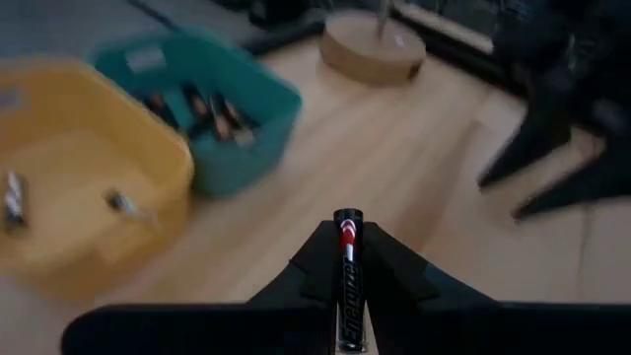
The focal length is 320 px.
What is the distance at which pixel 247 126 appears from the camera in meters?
0.281

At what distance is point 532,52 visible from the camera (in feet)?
0.703

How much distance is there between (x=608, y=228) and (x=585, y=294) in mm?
98

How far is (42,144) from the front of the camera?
236mm

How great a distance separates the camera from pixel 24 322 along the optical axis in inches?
6.55

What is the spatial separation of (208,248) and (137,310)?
0.190 metres

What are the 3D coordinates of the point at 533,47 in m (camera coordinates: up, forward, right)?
(0.089, 0.212, 0.145)

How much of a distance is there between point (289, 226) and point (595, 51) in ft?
0.724

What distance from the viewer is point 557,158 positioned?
1.187ft

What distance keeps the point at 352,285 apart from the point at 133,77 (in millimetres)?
274

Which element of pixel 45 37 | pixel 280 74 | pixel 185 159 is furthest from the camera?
pixel 45 37

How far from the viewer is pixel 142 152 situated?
22.0cm

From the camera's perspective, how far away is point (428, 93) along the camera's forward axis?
1.343ft

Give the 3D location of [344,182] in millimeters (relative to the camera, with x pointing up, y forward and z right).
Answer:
(-2, 276, 23)

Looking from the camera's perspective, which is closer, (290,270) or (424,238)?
(290,270)

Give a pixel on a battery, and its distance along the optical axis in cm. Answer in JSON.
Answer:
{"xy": [347, 258], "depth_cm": 8.7}

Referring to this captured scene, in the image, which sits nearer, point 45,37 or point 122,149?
point 122,149

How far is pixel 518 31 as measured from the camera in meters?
0.222
